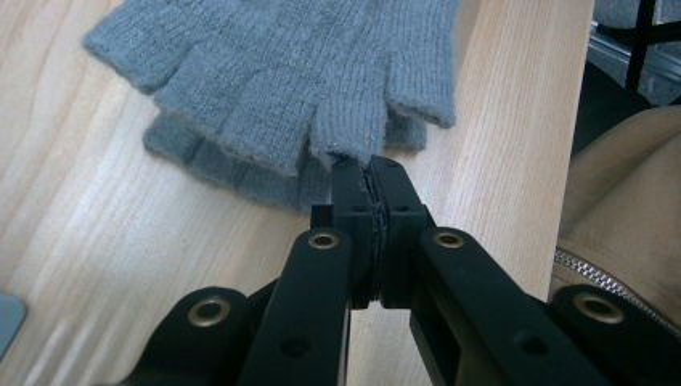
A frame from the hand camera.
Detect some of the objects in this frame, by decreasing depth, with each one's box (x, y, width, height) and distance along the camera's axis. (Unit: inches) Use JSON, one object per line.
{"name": "tan jacket", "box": [551, 106, 130, 227], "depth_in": 7.2}
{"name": "gray knit fingerless glove", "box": [145, 113, 281, 98], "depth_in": 5.7}
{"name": "gray knit fingerless glove", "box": [85, 0, 370, 175], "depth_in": 5.0}

